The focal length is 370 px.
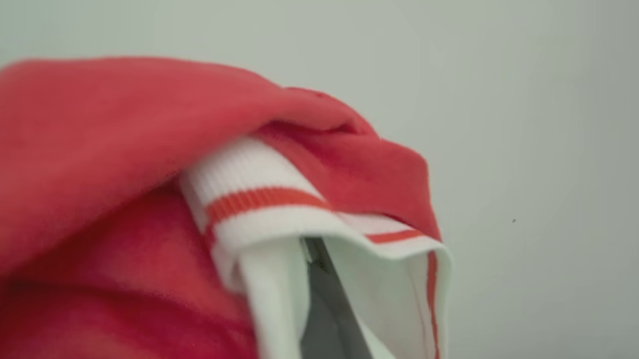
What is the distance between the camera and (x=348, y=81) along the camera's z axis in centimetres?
37.0

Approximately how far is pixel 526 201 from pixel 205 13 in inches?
16.74

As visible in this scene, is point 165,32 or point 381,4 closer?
point 165,32

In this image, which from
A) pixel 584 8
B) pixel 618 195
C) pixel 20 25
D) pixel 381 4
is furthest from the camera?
pixel 618 195

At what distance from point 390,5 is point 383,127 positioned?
115 mm

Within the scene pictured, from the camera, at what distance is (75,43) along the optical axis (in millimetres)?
287

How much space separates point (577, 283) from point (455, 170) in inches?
11.54

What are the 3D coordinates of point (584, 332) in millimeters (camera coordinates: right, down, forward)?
(409, 238, 597)

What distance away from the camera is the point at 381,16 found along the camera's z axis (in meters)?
0.36

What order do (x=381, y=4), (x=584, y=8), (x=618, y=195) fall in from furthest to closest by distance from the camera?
(x=618, y=195)
(x=584, y=8)
(x=381, y=4)

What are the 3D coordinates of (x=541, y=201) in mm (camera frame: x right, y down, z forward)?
(277, 28, 489)

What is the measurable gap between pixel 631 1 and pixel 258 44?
42.8cm

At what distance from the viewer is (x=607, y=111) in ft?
1.56

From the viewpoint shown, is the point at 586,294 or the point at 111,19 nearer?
the point at 111,19

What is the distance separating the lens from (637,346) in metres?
0.66

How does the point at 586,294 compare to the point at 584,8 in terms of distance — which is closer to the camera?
the point at 584,8

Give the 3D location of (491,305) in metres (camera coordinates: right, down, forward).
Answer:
(0.231, 0.171, 0.519)

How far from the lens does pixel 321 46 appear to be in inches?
13.88

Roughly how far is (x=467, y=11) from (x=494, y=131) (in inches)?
5.27

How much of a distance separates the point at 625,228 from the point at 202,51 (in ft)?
1.99

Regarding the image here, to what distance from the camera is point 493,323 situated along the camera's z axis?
53.2cm

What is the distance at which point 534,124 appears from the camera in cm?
45.1

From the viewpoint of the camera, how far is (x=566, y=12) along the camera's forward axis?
0.42 meters
